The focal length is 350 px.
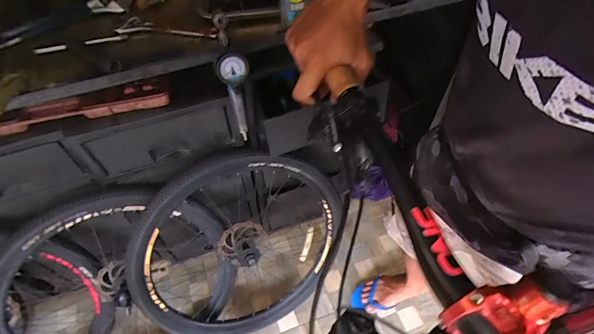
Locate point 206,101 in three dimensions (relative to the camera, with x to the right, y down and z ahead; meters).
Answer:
(-0.195, -0.141, 0.756)

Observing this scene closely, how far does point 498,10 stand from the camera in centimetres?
23.4

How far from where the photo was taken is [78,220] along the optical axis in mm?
832

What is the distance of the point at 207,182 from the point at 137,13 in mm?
415

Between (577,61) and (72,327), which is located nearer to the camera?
(577,61)

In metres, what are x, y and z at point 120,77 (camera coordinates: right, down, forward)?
(-0.329, -0.168, 0.650)

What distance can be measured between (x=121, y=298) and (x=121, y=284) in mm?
62

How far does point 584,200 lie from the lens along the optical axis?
286 millimetres

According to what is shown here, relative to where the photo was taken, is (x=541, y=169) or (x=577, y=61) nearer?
(x=577, y=61)

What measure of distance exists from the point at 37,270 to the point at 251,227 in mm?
690

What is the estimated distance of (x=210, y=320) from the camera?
43.54 inches

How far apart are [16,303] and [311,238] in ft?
2.862

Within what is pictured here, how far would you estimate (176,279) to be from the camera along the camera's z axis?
129.3cm

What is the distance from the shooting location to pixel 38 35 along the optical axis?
0.711 meters

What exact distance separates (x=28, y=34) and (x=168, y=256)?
0.820 meters

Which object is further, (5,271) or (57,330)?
(57,330)

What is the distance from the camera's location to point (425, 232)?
0.312 meters

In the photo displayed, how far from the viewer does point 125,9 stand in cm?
77.8

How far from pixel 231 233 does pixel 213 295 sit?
214mm

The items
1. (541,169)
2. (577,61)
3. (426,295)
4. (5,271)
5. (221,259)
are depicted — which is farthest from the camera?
(426,295)

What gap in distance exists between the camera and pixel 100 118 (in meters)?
0.734

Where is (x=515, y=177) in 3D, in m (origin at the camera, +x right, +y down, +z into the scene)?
(0.207, 0.010, 0.344)

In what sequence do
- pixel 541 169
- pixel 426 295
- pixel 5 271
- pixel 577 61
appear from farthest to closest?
pixel 426 295, pixel 5 271, pixel 541 169, pixel 577 61
